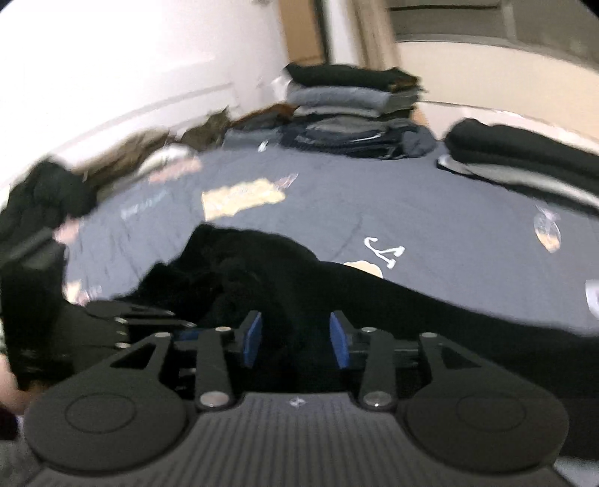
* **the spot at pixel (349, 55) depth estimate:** 1.489 meters
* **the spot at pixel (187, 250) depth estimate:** 0.413 meters
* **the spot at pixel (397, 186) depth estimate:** 0.561 meters
